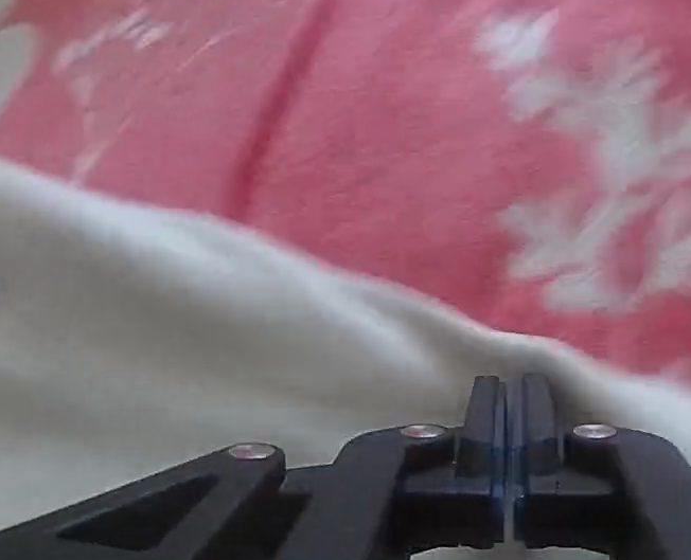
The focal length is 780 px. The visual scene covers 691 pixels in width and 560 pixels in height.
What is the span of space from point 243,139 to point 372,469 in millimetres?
191

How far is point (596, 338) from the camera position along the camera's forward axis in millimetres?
186

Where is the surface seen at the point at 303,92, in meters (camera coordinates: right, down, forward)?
(-0.016, -0.065, 0.272)

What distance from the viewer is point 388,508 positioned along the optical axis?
0.270ft

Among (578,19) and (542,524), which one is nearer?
(542,524)

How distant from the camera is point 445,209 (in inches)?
8.79

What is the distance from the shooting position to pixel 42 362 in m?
0.205

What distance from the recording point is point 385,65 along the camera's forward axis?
0.268 metres

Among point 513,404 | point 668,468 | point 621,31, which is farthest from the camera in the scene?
point 621,31

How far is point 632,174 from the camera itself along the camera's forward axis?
8.36 inches

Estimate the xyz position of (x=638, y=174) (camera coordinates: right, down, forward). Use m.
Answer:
(0.083, -0.030, 0.212)

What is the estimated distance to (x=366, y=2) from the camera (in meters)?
0.295

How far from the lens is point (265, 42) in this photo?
29.7 centimetres

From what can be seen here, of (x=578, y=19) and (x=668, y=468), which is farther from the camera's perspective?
(x=578, y=19)

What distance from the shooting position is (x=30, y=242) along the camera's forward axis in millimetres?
208

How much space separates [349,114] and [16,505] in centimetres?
15.9

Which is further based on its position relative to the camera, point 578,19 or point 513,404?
point 578,19

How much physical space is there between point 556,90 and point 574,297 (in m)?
0.080

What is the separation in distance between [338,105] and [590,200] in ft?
0.310

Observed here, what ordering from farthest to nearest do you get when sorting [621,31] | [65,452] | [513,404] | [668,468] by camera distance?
[621,31]
[65,452]
[513,404]
[668,468]

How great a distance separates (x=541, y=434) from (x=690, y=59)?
18.0cm

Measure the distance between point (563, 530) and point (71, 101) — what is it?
0.283 meters

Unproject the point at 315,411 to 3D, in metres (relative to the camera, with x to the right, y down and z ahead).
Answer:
(-0.007, 0.029, 0.175)
